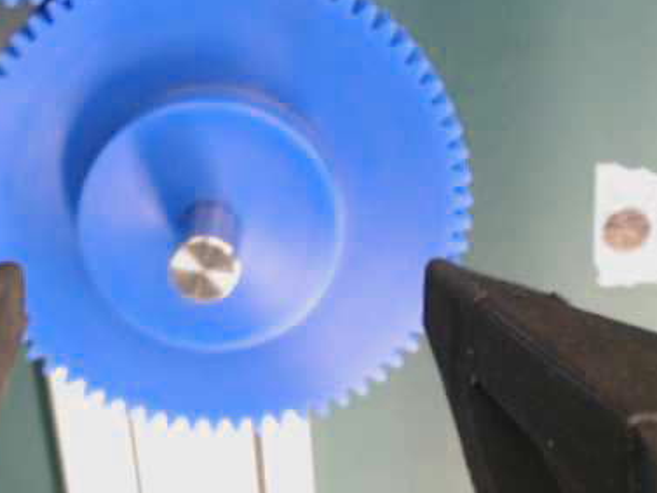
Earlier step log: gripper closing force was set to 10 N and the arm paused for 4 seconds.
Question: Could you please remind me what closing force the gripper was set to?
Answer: The gripper closing force was set to 10 N.

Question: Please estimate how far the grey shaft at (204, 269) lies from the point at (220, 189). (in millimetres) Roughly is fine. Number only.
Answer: 16

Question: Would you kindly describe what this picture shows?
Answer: A large blue gear with a metal shaft through its centre sits between dark gripper fingers, above a greenish surface with a white patch bearing a brown spot at the right.

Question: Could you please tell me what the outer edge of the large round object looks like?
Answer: Its outer edge is lined with many small, evenly spaced teeth.

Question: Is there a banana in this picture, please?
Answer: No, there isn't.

